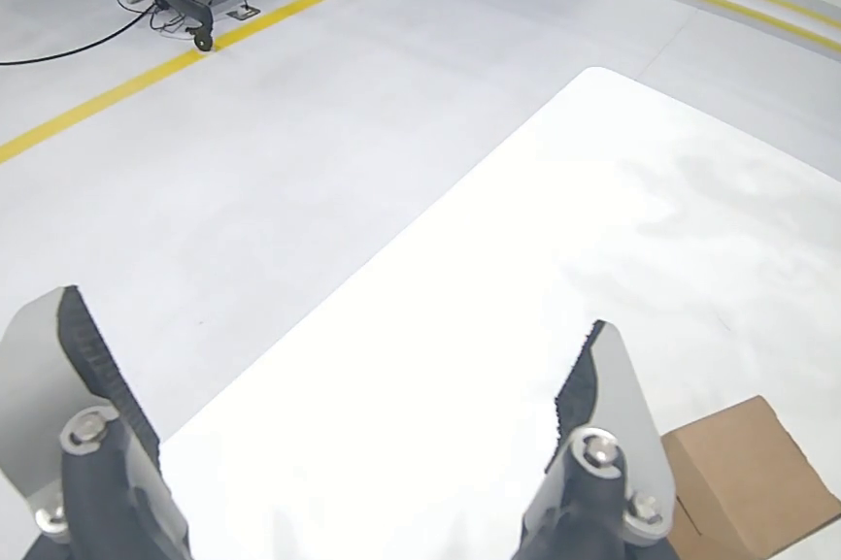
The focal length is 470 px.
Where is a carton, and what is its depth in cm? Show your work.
Location: (748, 487)
Edge pixels: (700, 420), (775, 554)
Size in pixels = sqrt((775 - 700)^2 + (554 - 420)^2) = 154 px
Actual size: about 7.8 cm
Distance from the camera = focal length * actual size / size in pixels = 470 * 7.8 / 154 = 23.8 cm
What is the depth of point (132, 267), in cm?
123.5
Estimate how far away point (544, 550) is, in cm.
6.9
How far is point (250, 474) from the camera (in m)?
0.328
